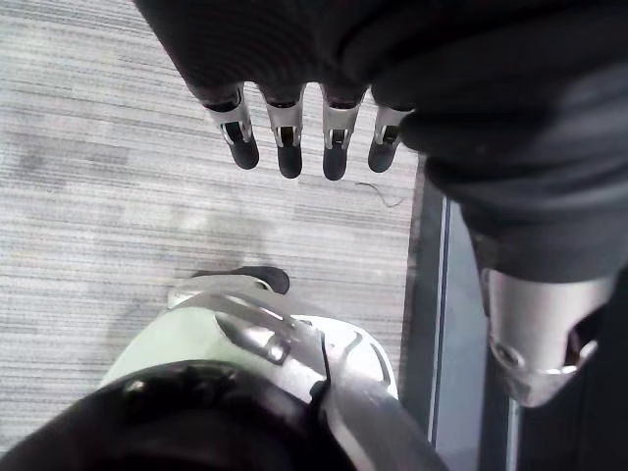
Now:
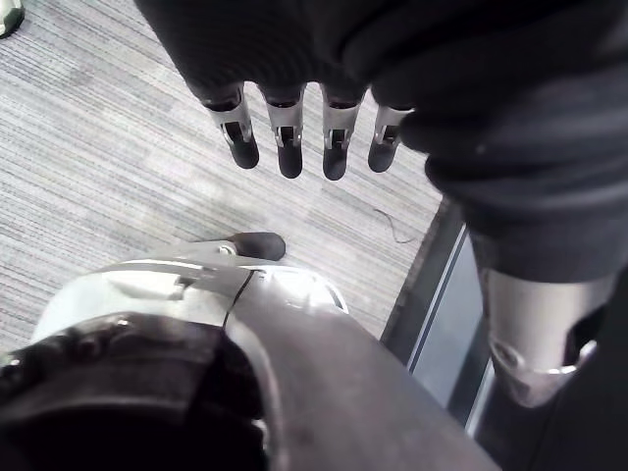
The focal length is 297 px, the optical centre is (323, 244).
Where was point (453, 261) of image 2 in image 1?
[448, 209]
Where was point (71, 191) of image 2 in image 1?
[65, 271]
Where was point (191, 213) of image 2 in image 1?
[184, 251]
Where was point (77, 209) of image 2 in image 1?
[77, 285]
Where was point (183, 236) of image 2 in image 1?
[185, 275]
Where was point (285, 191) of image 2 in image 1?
[264, 198]
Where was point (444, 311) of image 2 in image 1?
[455, 257]
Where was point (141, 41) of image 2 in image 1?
[75, 105]
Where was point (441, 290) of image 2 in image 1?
[445, 239]
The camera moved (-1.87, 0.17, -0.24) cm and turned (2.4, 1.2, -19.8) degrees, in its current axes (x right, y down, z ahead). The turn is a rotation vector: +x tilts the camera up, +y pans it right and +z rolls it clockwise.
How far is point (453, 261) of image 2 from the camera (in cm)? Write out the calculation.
Match in image 1: (448, 209)
Lens distortion: small
Corrected for the turn = (448, 209) rotated by (-2.4, -1.2, 19.8) degrees = (443, 264)
Shift in x = 443 − 453 = -10 px
Pixels from centre = 443 − 323 = 120 px
Depth = (focal length × move right − pixels from centre × move ahead) ÷ shift = (297 × (-1.87) − 120 × (-0.24)) ÷ (-10) = (-555.39 − (-28.8)) ÷ (-10) = -526.59 ÷ (-10) = 52.7 cm
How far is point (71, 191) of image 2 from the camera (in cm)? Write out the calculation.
Match in image 1: (65, 271)
Lens distortion: small
Corrected for the turn = (65, 271) rotated by (-2.4, -1.2, 19.8) degrees = (59, 192)
Shift in x = 59 − 71 = -12 px
Pixels from centre = 59 − 323 = -264 px
Depth = (focal length × move right − pixels from centre × move ahead) ÷ shift = (297 × (-1.87) − (-264) × (-0.24)) ÷ (-12) = (-555.39 − 63.36) ÷ (-12) = -618.75 ÷ (-12) = 51.6 cm
